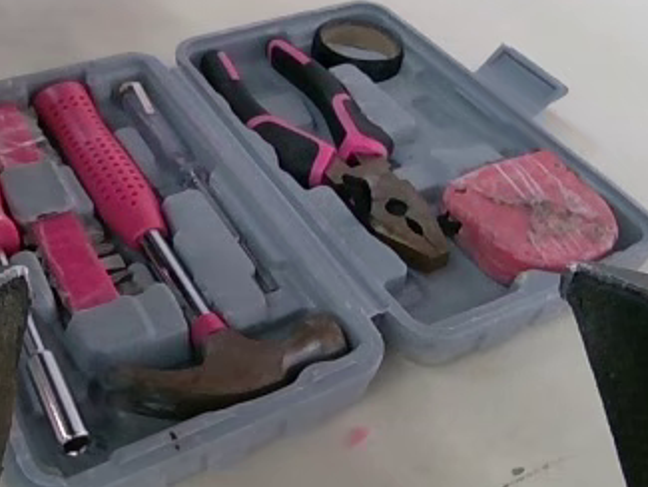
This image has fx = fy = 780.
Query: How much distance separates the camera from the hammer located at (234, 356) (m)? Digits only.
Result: 0.240
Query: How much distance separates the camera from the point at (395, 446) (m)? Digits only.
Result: 0.248
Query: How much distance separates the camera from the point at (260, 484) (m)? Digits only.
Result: 0.233
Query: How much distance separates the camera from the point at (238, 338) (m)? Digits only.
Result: 0.246
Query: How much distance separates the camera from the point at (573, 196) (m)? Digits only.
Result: 0.306
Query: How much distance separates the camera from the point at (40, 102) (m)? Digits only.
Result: 0.319
